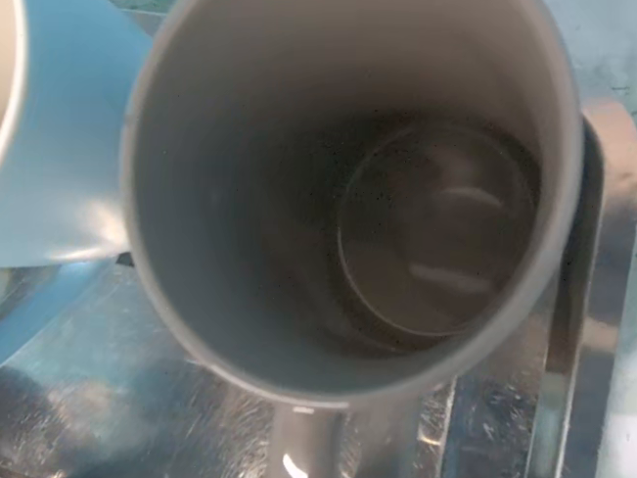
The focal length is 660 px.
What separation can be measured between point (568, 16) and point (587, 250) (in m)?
0.073

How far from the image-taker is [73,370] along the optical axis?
26.1 cm

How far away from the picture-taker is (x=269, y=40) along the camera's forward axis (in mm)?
135

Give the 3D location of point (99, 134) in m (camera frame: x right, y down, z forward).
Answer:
(-0.052, -0.024, 0.165)

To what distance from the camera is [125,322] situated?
0.834ft

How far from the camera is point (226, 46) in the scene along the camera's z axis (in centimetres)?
12.9

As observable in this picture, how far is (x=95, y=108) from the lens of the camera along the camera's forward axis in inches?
6.36

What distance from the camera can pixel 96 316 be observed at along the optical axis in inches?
10.18

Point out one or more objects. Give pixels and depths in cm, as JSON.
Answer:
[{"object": "shallow steel tray", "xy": [138, 437], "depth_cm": 25.0}]

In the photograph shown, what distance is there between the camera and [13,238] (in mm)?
164

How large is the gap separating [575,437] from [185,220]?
5.25 inches

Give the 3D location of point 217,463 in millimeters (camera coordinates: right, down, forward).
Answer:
(-34, 75, 238)

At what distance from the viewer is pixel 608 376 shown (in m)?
0.190

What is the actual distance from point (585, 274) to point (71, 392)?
0.192 m

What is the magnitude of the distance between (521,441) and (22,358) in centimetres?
19.3
